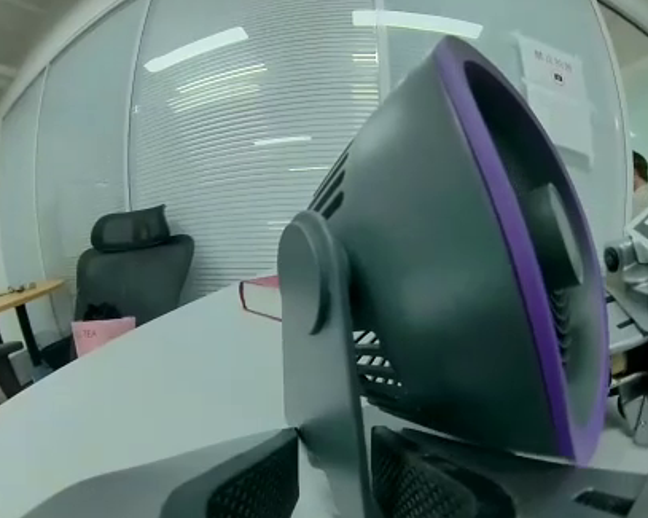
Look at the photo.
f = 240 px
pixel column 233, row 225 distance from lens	0.903 m
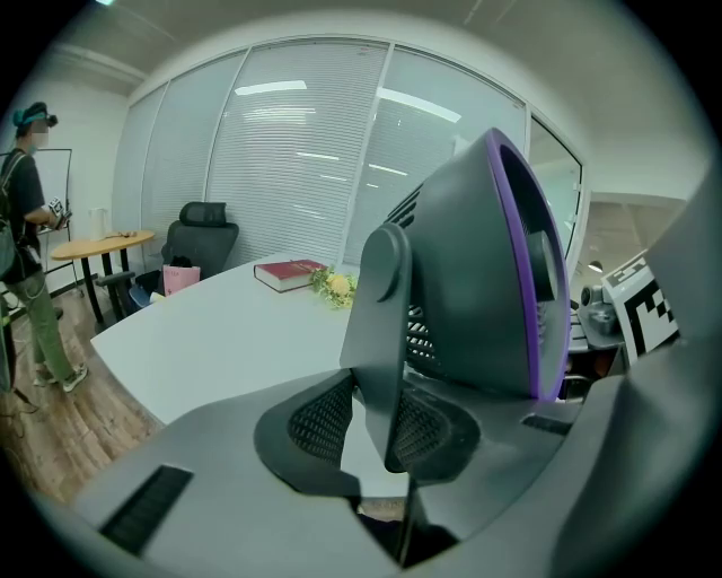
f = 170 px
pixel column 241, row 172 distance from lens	0.859 m
